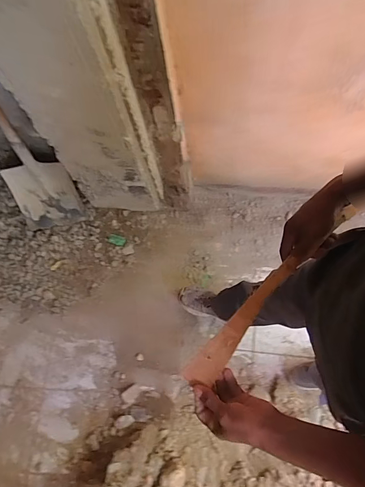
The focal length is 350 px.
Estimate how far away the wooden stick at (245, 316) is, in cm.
57.5
